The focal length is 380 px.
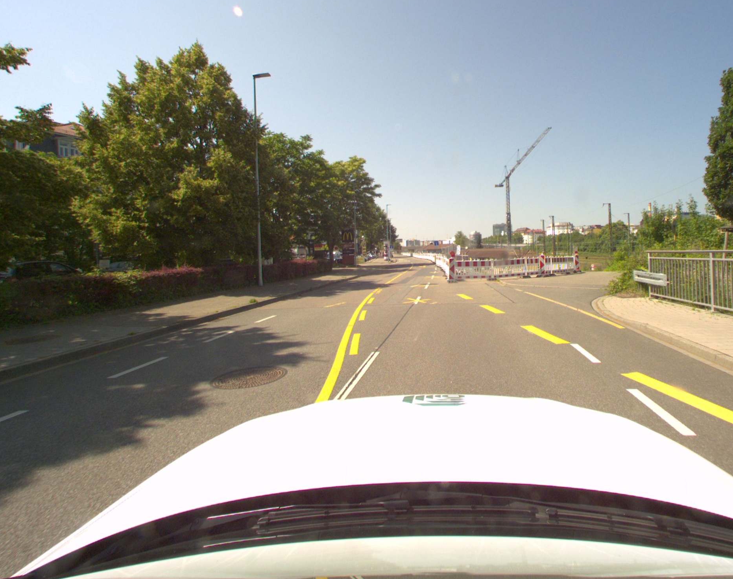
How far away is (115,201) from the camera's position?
56.8ft

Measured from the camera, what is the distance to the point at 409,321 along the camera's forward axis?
27.5 ft

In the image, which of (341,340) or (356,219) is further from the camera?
(356,219)

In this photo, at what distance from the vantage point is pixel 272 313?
36.8 feet

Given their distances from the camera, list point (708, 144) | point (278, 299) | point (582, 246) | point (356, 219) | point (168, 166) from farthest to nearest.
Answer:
1. point (356, 219)
2. point (582, 246)
3. point (168, 166)
4. point (278, 299)
5. point (708, 144)

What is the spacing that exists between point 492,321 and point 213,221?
1290cm

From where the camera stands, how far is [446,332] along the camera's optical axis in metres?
7.02

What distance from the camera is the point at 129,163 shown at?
16.4 metres

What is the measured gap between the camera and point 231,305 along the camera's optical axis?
12848mm

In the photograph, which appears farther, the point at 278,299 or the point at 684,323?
the point at 278,299

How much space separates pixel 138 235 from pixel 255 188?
5052 millimetres

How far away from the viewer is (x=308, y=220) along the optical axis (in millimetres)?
33531

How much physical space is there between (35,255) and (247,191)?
905 cm

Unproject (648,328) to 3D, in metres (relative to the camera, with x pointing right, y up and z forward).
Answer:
(4.98, -0.71, 6.12)

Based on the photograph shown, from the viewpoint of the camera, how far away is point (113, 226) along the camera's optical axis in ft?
53.0

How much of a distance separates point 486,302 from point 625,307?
12.0 ft

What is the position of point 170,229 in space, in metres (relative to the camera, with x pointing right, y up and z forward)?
(-7.95, 2.54, 17.29)

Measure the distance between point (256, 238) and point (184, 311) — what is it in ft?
28.3

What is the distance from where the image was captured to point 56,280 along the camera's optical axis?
10364 millimetres

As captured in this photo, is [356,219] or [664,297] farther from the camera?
[356,219]

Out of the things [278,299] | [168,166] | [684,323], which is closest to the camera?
[684,323]

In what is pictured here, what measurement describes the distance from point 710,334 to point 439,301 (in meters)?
6.85

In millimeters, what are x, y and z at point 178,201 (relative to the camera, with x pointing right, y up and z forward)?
(-7053, 3424, 15824)
